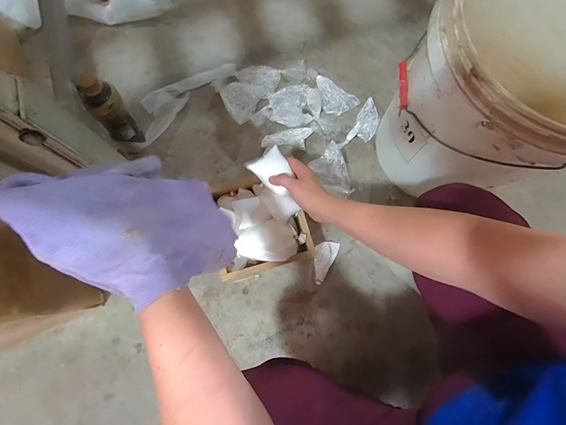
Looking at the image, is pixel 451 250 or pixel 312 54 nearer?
pixel 451 250

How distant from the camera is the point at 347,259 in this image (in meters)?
0.65

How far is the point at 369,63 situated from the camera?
29.14 inches

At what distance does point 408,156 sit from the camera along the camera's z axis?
561mm

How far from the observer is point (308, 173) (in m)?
0.49

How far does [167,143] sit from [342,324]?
0.56m

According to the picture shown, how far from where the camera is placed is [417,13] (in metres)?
0.78

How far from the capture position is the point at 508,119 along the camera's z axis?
0.34 m

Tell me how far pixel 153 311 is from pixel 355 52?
748 mm

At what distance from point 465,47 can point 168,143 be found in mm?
594

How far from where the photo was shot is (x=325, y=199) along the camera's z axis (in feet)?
1.49

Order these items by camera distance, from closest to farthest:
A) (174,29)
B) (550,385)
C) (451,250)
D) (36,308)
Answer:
(550,385) < (451,250) < (36,308) < (174,29)

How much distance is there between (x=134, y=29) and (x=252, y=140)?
421 millimetres

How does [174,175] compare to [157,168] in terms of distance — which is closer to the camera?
[157,168]

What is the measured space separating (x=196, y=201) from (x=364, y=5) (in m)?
0.73

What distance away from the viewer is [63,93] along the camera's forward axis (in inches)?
18.38

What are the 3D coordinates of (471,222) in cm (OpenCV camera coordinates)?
(19.7, 1.0, 31.3)

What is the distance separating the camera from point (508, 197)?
2.233 ft

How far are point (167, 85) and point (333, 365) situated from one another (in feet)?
2.39

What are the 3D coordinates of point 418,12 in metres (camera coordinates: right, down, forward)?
(0.353, -0.520, 0.780)

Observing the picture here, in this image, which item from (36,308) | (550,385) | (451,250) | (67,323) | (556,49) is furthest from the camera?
(67,323)

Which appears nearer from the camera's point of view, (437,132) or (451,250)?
(451,250)

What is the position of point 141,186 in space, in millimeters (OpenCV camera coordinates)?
(-132, -24, 280)
